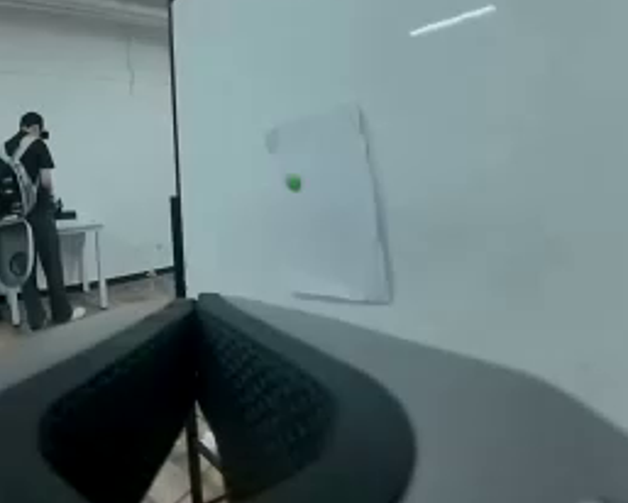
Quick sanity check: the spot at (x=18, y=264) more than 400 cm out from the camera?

no

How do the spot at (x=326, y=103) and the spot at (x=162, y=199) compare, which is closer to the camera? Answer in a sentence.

The spot at (x=326, y=103) is nearer.

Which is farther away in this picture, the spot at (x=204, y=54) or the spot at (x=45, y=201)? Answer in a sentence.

The more distant is the spot at (x=45, y=201).

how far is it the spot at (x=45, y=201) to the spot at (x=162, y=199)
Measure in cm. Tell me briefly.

166 cm or so.

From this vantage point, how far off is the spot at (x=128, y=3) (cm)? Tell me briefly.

Maybe 254 cm.

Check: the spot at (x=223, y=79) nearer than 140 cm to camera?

yes

